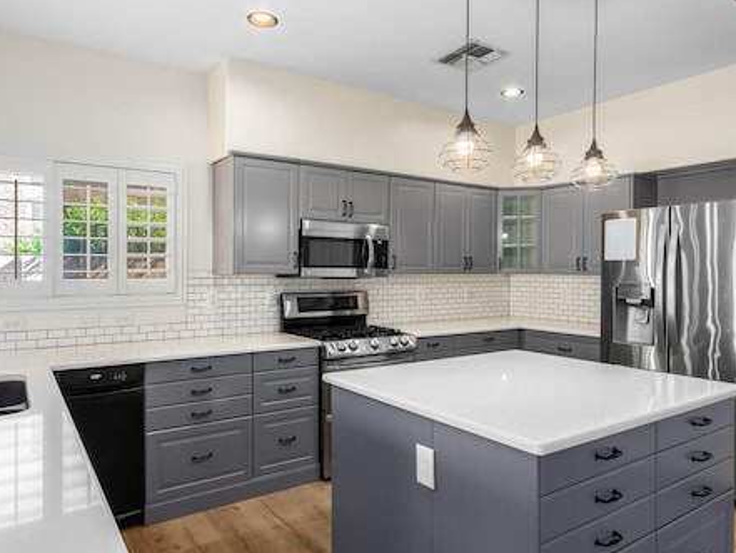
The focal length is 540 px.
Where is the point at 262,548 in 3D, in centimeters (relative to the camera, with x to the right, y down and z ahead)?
(-56, 143, 281)

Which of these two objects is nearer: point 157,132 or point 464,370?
point 464,370

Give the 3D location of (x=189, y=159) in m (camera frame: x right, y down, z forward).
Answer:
(-1.31, -0.85, 3.84)

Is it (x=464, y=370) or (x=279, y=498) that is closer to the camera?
(x=464, y=370)

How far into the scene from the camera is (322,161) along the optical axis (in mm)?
4096

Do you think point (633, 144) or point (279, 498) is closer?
point (279, 498)

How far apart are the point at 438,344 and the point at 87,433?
8.55 ft

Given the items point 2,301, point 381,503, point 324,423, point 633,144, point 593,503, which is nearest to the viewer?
point 593,503

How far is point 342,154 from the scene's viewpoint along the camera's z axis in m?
4.22

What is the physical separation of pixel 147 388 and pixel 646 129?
165 inches

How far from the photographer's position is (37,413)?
177cm

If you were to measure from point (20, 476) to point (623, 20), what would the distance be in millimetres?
3574

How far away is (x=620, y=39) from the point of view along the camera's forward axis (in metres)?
3.42

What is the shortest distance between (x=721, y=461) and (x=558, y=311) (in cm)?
317

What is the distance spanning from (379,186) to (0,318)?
9.25 ft

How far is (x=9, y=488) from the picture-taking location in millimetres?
1137

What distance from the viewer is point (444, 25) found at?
3.22 meters

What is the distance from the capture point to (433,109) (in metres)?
4.82

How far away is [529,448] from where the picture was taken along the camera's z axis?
5.06ft

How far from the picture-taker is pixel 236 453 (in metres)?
3.36

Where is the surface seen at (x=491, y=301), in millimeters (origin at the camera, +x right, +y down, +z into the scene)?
(1282, 259, 5680)

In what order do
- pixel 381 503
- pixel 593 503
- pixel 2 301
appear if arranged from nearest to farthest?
pixel 593 503 < pixel 381 503 < pixel 2 301

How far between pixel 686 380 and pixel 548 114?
3.41m
